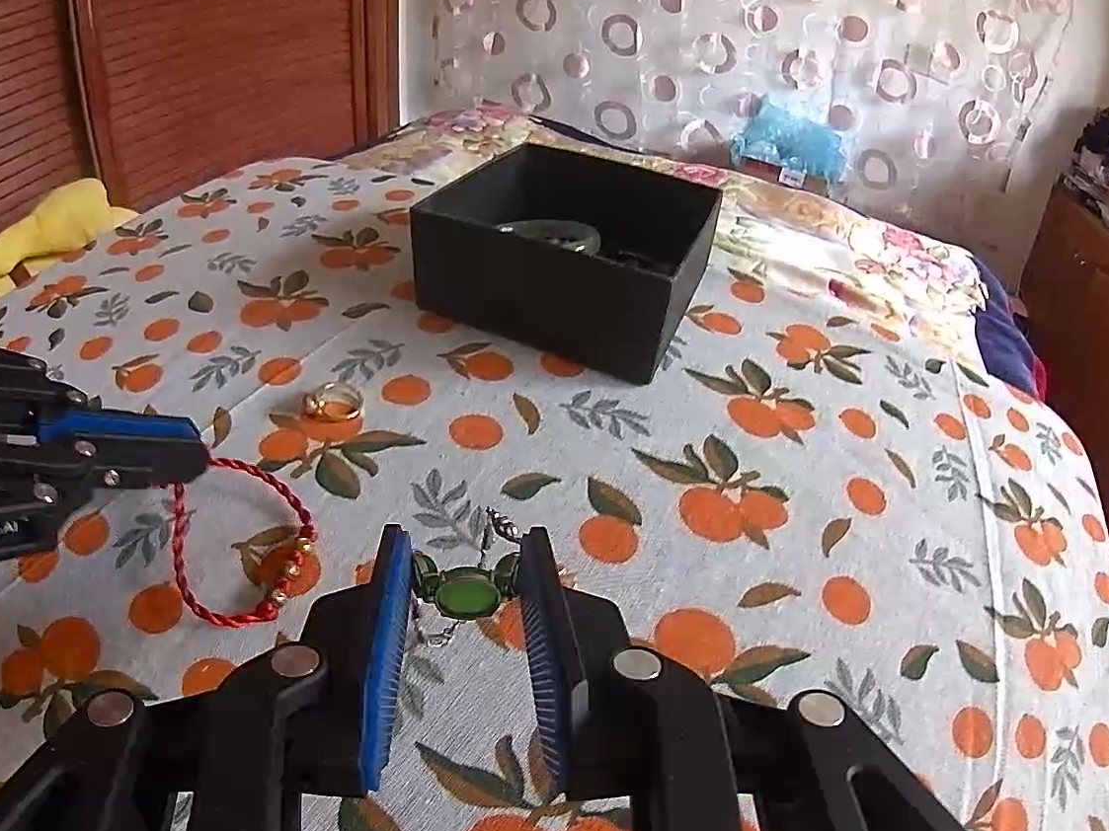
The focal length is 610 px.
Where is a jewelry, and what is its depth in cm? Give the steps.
Location: (333, 402)
Opposite edges: (302, 401), (363, 401)
Size in the image = 363 − 302 = 61 px
True size ≈ 2.6 cm
Distance from the camera = focal length × true size ÷ size in the image = 610 × 2.6 ÷ 61 = 26.0 cm
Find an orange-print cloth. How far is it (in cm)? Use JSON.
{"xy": [822, 499], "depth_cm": 21.4}
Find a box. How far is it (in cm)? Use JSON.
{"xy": [596, 313], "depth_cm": 25.5}
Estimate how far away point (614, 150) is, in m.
1.372
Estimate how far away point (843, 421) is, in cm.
24.8
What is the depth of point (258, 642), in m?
0.173
